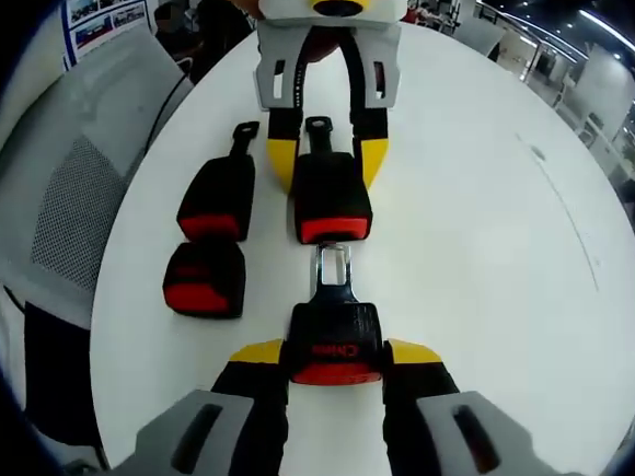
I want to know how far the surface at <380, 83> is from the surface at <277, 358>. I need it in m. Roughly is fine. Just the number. 0.17
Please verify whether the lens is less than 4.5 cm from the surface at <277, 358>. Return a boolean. false
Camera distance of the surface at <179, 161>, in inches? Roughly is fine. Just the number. 9
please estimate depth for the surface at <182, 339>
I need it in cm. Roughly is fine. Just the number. 13
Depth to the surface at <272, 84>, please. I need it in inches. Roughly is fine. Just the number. 5
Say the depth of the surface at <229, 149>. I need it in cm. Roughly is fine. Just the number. 23
